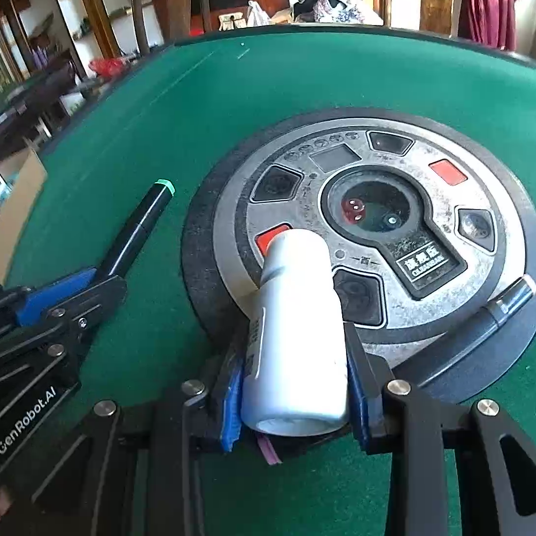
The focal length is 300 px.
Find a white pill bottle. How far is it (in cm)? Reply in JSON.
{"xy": [294, 391], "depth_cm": 7.6}
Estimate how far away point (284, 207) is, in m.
0.179
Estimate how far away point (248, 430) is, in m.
0.112
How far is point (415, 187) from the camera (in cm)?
17.7
